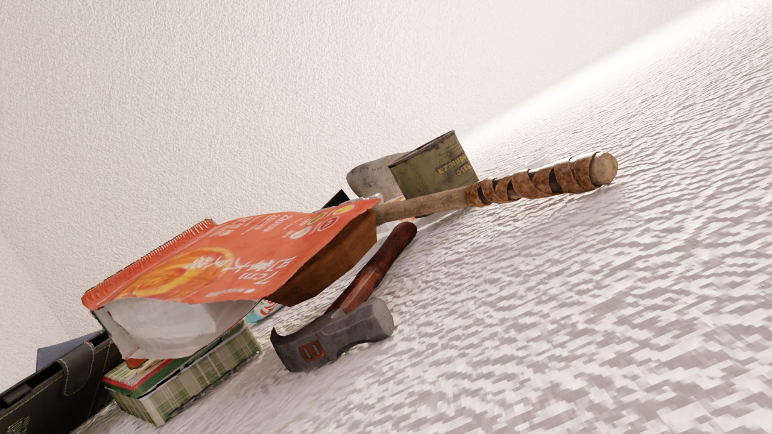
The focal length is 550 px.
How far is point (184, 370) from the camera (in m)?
0.54
